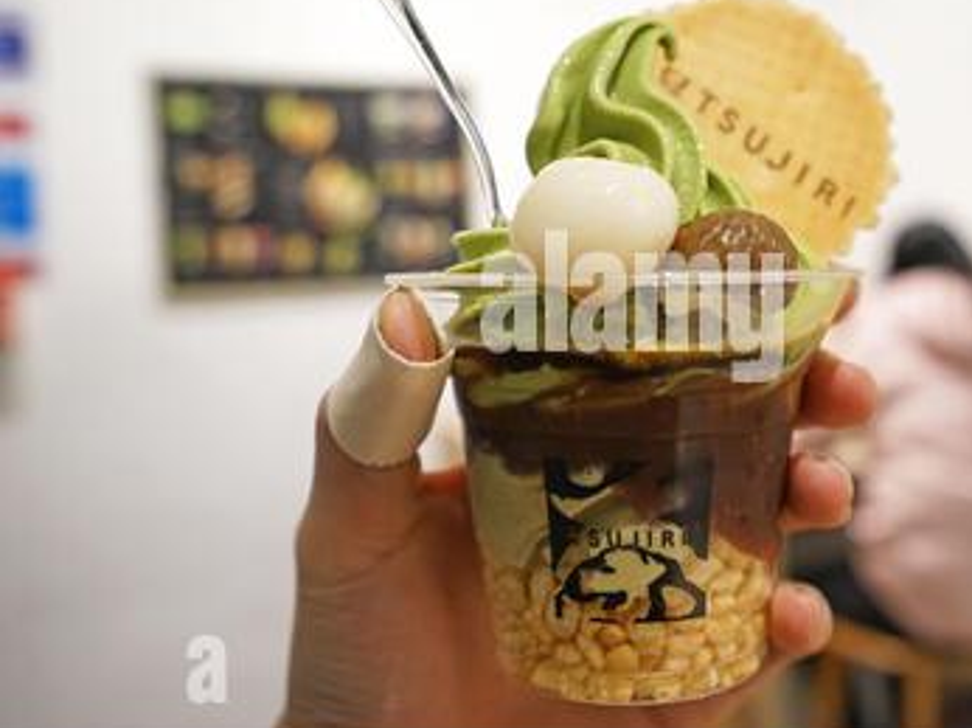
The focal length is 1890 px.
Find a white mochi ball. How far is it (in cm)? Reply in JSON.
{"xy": [596, 212], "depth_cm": 35.6}
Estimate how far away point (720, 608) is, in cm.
39.2
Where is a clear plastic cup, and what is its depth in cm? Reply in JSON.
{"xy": [636, 487], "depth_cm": 38.0}
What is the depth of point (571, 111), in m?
0.414
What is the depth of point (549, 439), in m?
0.382
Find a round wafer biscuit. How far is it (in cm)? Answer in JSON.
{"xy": [785, 113], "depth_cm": 41.9}
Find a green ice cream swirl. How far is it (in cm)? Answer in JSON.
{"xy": [616, 125], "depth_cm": 40.2}
